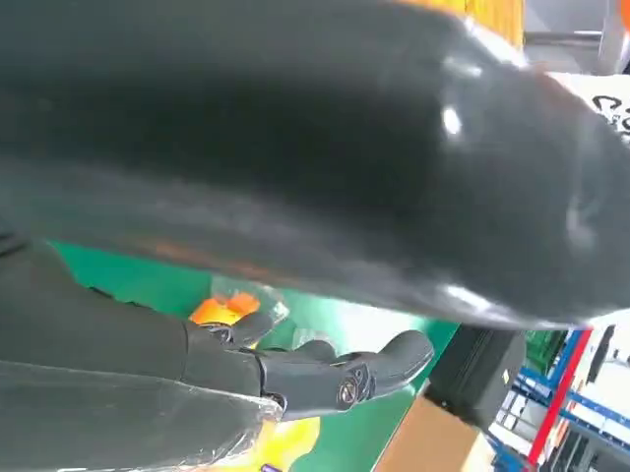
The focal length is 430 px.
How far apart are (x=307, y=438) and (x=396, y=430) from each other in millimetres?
420

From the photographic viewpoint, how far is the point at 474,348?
75.9cm

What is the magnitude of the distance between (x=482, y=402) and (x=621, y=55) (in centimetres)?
88.7

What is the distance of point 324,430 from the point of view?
523mm

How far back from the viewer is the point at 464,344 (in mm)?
770

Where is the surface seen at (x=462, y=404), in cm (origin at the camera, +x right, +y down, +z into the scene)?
(25.8, 29.6, 73.5)

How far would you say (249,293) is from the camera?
30.8cm

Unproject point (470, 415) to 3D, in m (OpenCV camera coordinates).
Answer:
(0.275, 0.319, 0.743)

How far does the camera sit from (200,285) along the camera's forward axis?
0.296 metres

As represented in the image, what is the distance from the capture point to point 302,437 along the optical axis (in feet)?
1.196

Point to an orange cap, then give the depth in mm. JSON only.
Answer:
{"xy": [223, 310], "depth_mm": 292}

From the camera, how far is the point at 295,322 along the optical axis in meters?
0.408

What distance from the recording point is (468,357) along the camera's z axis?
0.757 metres
